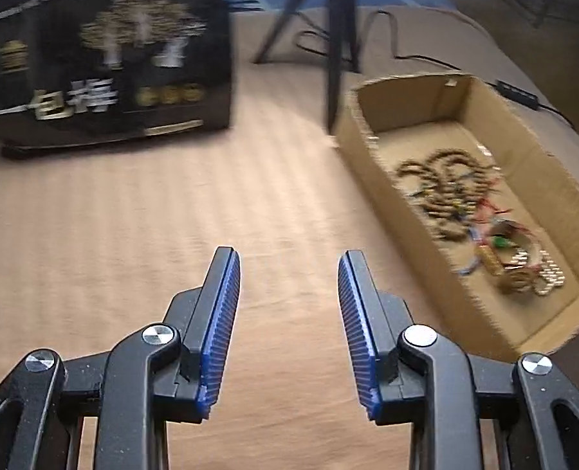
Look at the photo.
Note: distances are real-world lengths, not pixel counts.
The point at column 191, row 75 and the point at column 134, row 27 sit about 2.5in from each other.
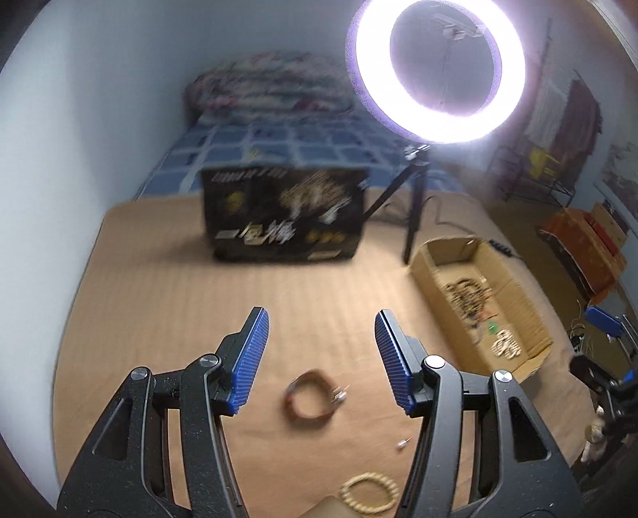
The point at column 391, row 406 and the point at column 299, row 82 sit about 42.2in from each other.
